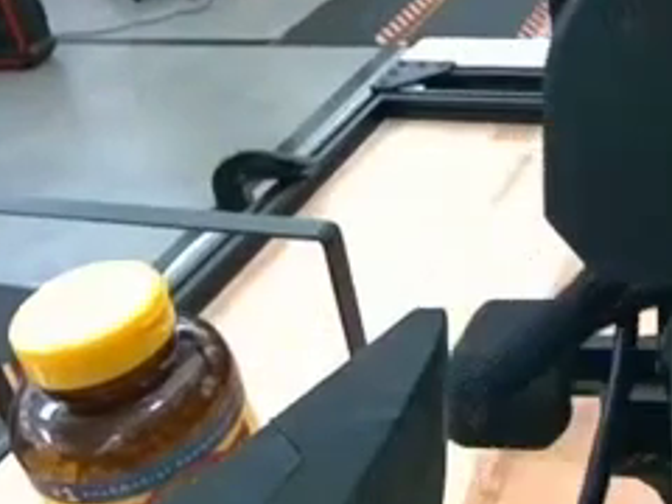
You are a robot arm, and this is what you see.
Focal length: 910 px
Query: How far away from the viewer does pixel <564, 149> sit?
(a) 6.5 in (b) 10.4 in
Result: a
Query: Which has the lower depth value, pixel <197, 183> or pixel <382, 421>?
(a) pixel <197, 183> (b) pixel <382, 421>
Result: b
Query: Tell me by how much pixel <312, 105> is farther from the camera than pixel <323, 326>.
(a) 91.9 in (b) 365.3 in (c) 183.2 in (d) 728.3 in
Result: a
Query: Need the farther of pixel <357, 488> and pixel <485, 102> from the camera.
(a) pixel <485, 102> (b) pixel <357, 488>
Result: a
